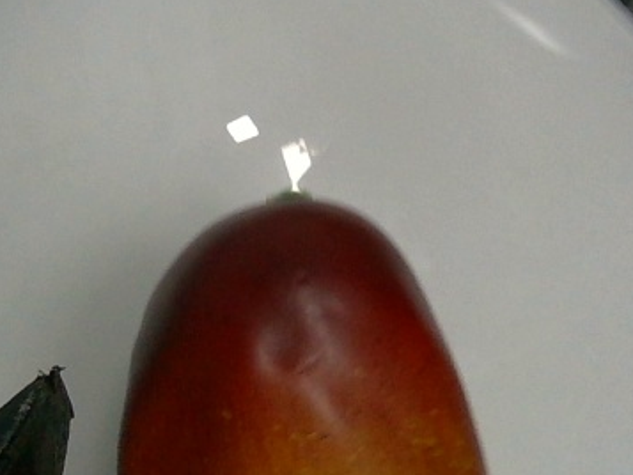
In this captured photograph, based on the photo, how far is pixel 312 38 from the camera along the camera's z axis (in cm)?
21.9

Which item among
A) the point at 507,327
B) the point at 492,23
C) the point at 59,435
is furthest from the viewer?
the point at 492,23

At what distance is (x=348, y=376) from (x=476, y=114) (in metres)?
0.13

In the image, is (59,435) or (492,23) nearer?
(59,435)

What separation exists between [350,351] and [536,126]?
13.6 centimetres

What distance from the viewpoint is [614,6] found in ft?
0.78

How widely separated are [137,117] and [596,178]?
5.32 inches

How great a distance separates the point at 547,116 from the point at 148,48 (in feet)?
0.40

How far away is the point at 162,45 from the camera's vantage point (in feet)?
0.70

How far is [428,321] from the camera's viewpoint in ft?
0.39

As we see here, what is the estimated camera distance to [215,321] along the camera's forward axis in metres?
0.11

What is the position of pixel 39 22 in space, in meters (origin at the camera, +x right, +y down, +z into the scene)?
(-0.083, -0.065, 0.210)

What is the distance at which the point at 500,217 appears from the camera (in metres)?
0.20

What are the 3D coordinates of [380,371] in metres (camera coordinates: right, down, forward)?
(0.009, 0.020, 0.107)

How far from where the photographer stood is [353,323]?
0.358 feet

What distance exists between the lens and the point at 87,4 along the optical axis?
0.705 feet

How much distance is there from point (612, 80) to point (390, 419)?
167 millimetres

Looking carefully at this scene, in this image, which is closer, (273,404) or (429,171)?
(273,404)

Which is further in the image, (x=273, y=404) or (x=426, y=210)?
(x=426, y=210)

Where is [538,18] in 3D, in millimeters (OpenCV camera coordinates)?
(72, -72, 233)

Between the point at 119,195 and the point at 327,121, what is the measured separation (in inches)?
2.47

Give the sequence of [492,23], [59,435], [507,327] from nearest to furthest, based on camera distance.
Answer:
[59,435] → [507,327] → [492,23]

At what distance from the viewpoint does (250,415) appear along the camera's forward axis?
0.330 ft
